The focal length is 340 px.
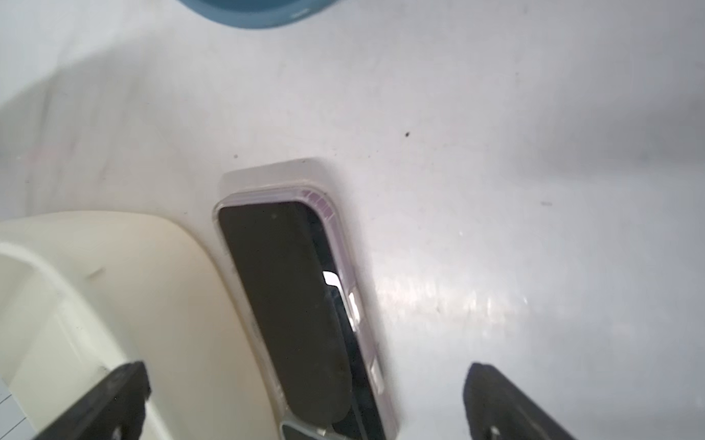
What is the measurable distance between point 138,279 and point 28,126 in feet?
0.739

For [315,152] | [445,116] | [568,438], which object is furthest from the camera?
[315,152]

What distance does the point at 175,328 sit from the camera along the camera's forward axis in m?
0.166

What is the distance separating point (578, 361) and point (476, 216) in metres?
0.062

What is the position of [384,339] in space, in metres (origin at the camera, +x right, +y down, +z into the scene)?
(0.014, 0.055, 0.183)

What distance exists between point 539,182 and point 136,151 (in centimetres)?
22.1

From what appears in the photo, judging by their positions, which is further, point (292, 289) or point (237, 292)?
point (237, 292)

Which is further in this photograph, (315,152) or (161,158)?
(161,158)

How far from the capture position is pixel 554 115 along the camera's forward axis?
4.40 inches

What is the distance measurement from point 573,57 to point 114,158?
25.8 centimetres

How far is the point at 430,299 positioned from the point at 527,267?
4.1cm

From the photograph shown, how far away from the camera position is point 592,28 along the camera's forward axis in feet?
0.325

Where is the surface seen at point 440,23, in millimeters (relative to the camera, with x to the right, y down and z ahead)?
(28, -60, 111)

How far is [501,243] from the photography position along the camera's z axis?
0.136 m

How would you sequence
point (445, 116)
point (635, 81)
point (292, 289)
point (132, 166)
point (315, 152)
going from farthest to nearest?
point (132, 166) > point (292, 289) > point (315, 152) > point (445, 116) > point (635, 81)

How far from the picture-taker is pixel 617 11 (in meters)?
0.096

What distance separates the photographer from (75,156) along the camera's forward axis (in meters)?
0.242

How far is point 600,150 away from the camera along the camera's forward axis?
0.366 feet

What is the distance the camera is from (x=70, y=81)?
0.206m

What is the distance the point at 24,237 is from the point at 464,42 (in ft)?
0.710

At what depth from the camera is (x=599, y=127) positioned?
0.109m

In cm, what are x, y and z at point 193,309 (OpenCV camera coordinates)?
(-8.7, 4.5, 18.0)
